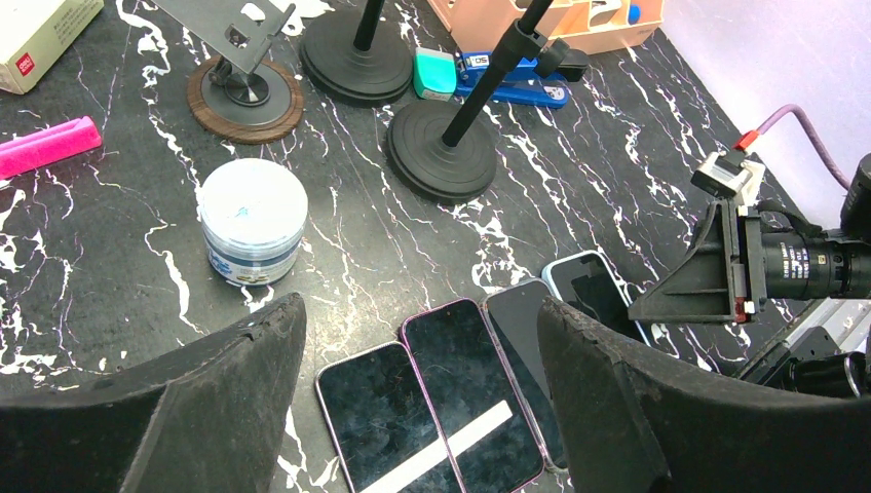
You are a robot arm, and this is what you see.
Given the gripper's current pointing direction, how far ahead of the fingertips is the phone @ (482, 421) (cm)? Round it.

3 cm.

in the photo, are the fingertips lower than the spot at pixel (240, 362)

No.

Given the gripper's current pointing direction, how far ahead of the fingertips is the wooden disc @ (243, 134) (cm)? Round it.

22 cm.

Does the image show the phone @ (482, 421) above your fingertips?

No.

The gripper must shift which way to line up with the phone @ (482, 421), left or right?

Right.

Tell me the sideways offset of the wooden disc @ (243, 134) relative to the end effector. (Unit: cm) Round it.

Left: 15 cm.

